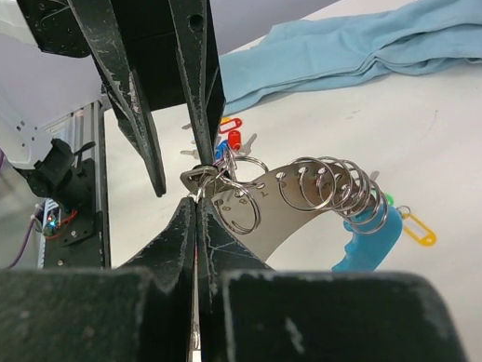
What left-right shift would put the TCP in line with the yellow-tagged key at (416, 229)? Right by 26.6 cm
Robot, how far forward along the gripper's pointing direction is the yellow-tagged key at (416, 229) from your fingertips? 13.3 cm
